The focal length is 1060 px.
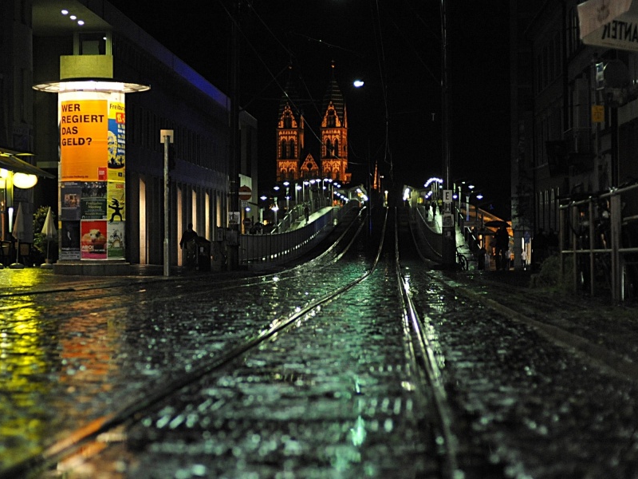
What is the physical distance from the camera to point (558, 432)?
195 inches

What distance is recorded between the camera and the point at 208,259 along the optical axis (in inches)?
1280

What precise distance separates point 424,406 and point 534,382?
4.47 feet

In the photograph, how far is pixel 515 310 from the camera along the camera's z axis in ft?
41.0

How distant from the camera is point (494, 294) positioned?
16.8 metres

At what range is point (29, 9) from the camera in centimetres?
4296

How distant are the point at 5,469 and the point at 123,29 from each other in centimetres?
4869

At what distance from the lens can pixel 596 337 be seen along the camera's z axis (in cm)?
878

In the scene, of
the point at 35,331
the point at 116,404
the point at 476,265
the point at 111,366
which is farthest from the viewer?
the point at 476,265

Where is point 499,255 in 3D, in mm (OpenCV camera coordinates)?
(7084, 642, 41816)

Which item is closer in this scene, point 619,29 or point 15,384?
point 15,384

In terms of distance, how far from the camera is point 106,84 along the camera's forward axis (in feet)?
92.1

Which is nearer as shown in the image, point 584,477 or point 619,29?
point 584,477

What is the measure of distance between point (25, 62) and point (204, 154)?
89.9ft

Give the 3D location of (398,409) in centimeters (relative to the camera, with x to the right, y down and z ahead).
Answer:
(41, 88, 552)

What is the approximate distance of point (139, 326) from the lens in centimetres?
1066

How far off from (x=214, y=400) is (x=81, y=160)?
2346cm

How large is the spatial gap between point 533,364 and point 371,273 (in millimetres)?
22679

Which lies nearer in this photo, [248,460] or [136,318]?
[248,460]

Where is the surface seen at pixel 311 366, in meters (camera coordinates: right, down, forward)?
(-0.05, 0.88, 7.38)

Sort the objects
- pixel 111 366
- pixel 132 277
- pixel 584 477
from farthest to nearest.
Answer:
pixel 132 277
pixel 111 366
pixel 584 477

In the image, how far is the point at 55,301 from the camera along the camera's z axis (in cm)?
1502

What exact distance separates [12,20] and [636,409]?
124 feet
